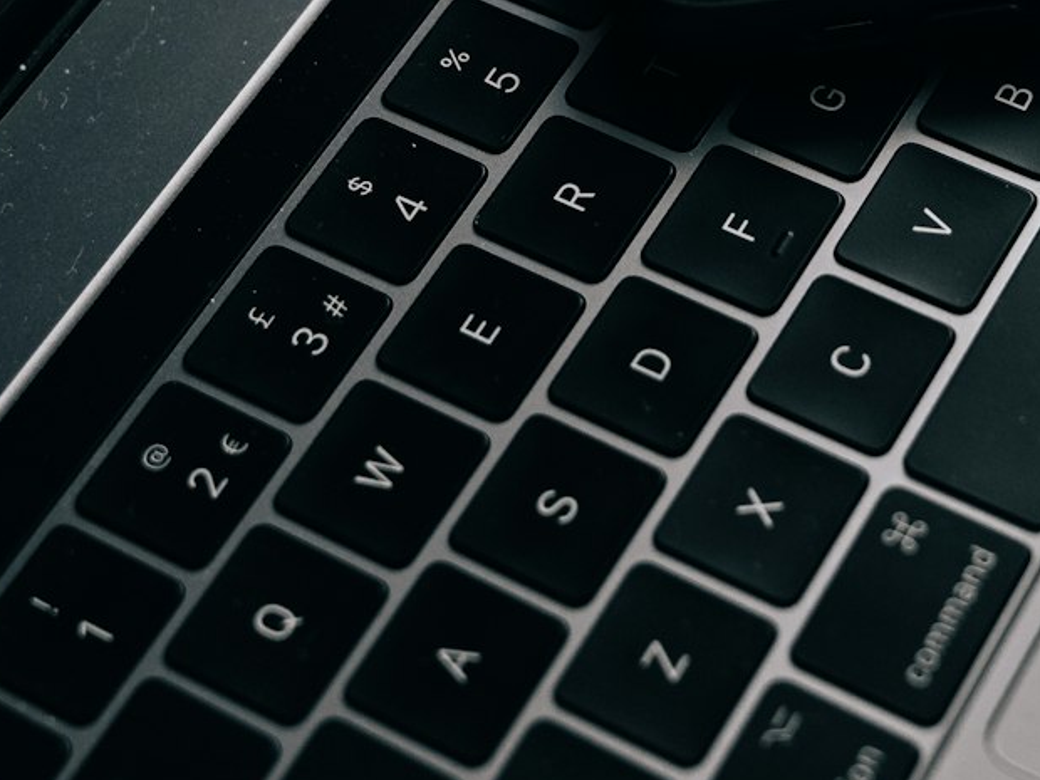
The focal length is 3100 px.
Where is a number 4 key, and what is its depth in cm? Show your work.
Position in the image: (386, 202)
Endpoints: (296, 235), (478, 165)
Size in pixels = √((478 − 296)² + (235 − 165)²) = 195 px
Real size ≈ 2.0 cm
Distance = focal length × real size ÷ size in pixels = 3100 × 2.0 ÷ 195 = 31.8 cm
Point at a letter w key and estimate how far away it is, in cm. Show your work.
Position in the image: (381, 475)
Endpoints: (291, 515), (470, 425)
Size in pixels = √((470 − 291)² + (515 − 425)²) = 200 px
Real size ≈ 2.0 cm
Distance = focal length × real size ÷ size in pixels = 3100 × 2.0 ÷ 200 = 31.0 cm
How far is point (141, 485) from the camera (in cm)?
30.2
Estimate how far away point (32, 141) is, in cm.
32.2
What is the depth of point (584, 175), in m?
0.32
